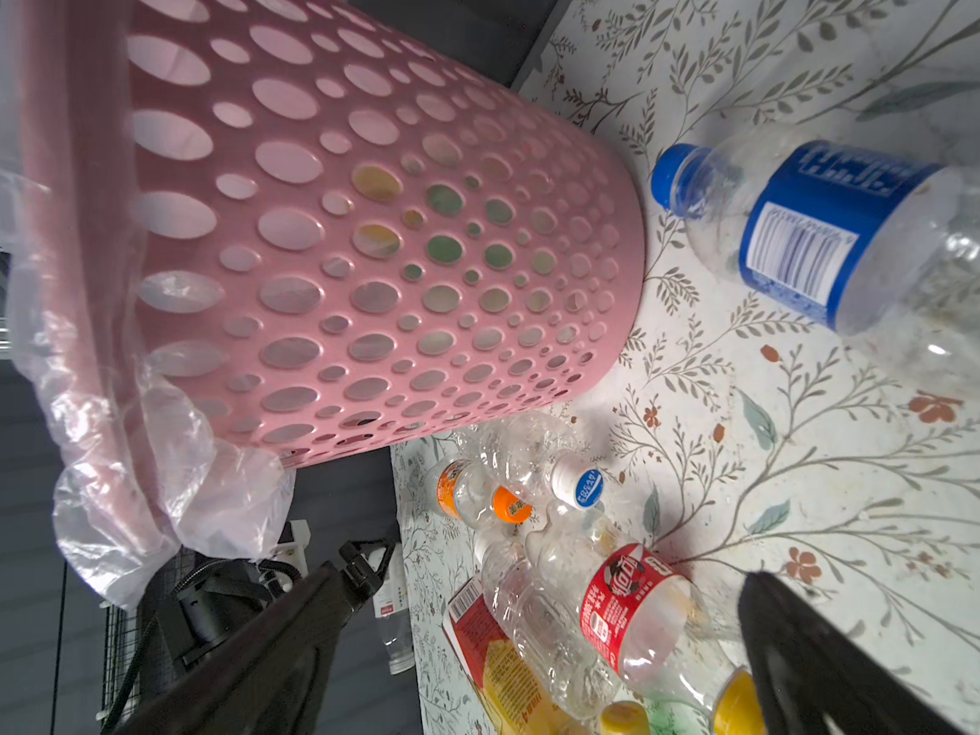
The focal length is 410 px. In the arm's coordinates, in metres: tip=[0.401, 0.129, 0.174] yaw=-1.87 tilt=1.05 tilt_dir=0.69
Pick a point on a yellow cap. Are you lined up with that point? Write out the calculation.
Yellow cap: at (736, 695)
Spot straight below the gripper: (830, 482)
Offset right in the image: about -0.026 m
Offset up in the image: about -0.091 m
Image right, in the arm's axes = (cos(yaw), sin(yaw)) = (cos(-1.87), sin(-1.87)) = (-0.295, -0.956)
Image up, in the arm's axes = (-sin(yaw), cos(yaw)) = (0.956, -0.295)
Move = offset right * image right + offset up * image up = -0.026 * (-0.295, -0.956) + (-0.091) * (0.956, -0.295) = (-0.079, 0.052) m
Goal = tip + move = (0.401, 0.129) + (-0.079, 0.052) = (0.322, 0.181) m
Distance to move = sqrt((-0.079)^2 + 0.052^2) = 0.095 m
Lined up (within 0.02 m)? 0.095 >= 0.02, so no
